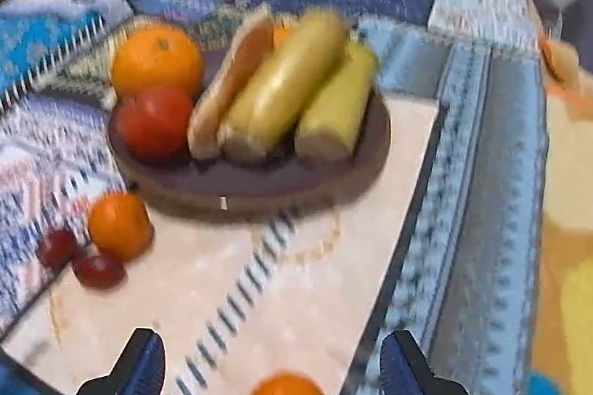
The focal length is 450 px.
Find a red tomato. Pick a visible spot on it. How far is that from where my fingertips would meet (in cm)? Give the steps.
Where the fingertips would meet: at (272, 355), depth ≈ 12.9 cm
Red tomato: at (155, 118), depth ≈ 24.9 cm
Ahead = object depth − fingertip depth = 24.9 − 12.9 = 12.0 cm
Right of the fingertips ≈ -6.7 cm
Down from the fingertips ≈ -10.2 cm
Total distance = √(ahead² + right² + down²) = √(12.0² + (-6.7)² + (-10.2)²) = 17.1 cm
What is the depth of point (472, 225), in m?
0.249
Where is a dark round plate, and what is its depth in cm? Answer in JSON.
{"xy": [284, 181], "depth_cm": 26.9}
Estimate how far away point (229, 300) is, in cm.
22.5
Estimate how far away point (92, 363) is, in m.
0.201
